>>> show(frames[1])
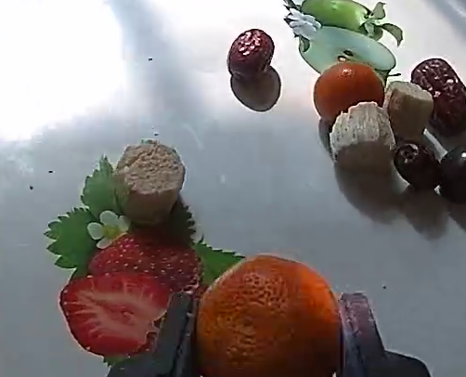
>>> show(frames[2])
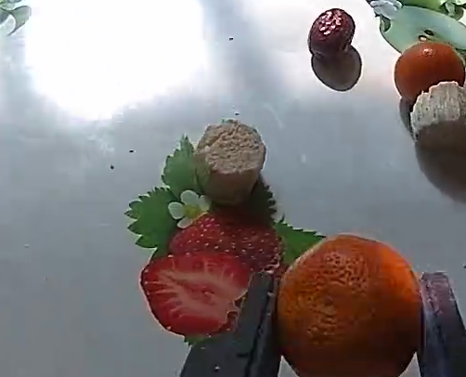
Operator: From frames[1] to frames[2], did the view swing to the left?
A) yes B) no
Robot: A) yes
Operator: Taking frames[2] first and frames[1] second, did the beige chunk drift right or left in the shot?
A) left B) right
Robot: A) left
